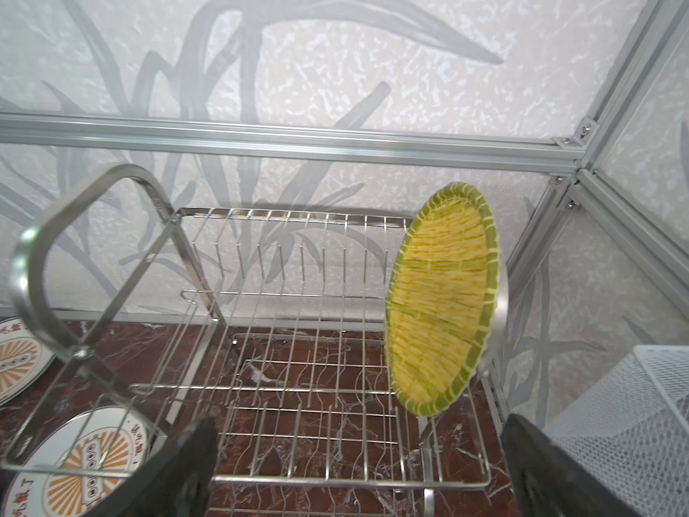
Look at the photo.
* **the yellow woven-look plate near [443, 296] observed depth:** 24.4 cm.
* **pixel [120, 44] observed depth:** 35.0 cm.
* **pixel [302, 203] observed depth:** 48.2 cm.
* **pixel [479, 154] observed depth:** 37.1 cm.
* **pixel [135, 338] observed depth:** 61.7 cm.
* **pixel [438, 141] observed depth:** 36.6 cm.
